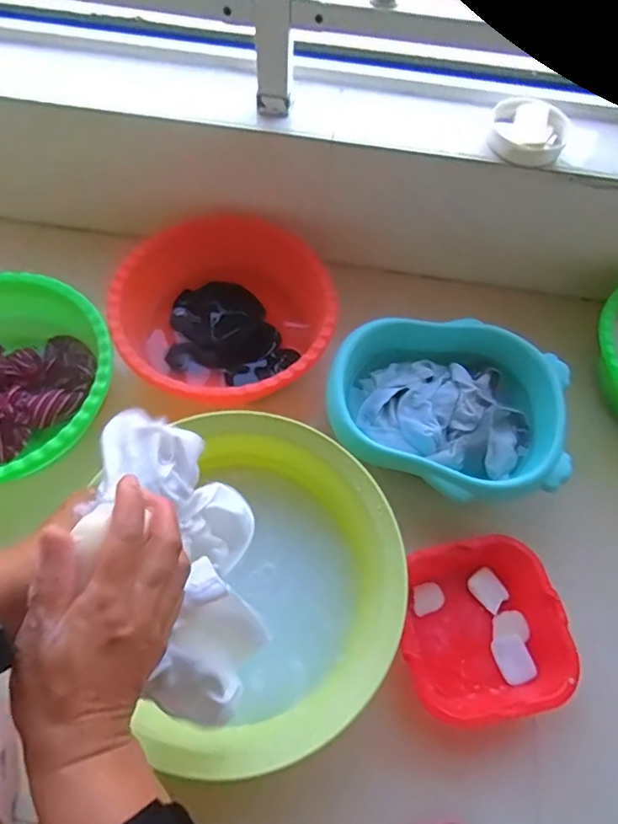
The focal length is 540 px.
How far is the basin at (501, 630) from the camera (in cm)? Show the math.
Edges: (486, 535), (486, 724)
Physical size ≈ 22.0 cm
Apparent size = 724 - 535 = 189 px
Distance from the camera = focal length * physical size / apparent size = 540 * 22.0 / 189 = 62.9 cm
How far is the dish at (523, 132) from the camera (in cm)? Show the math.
Edges: (489, 132), (569, 132)
Physical size ≈ 10.6 cm
Apparent size = 569 - 489 = 80 px
Distance from the camera = focal length * physical size / apparent size = 540 * 10.6 / 80 = 71.5 cm
